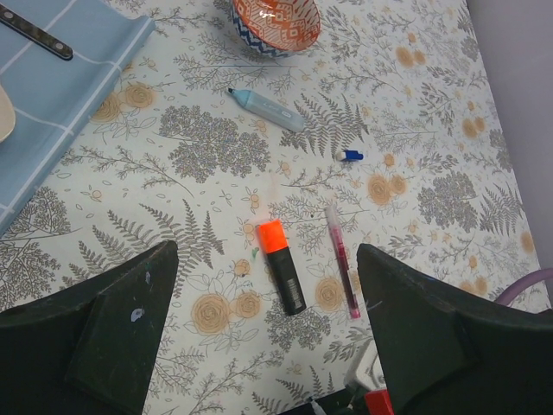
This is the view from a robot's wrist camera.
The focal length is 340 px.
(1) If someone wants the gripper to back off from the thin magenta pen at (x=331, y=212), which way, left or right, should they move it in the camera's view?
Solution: left
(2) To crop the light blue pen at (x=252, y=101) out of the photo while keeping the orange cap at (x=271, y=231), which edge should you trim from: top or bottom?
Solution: top
